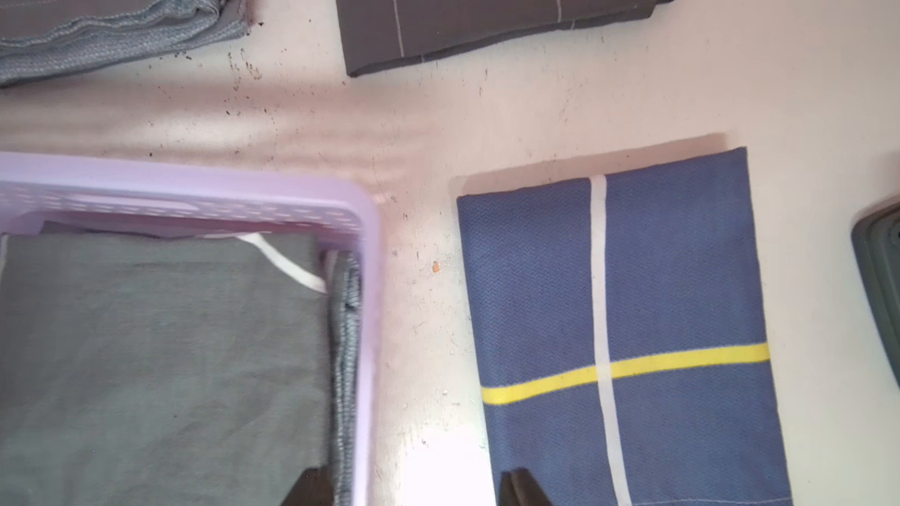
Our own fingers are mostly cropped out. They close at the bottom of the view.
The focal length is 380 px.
Prompt: After going 1.7 in forward, am I still short of the pillowcase at 156,377?
Response: Yes

Prompt: What's the sideways correction so the jaws line up with the pillowcase at 156,377, in inches?
Response: From here, 5.5 in left.

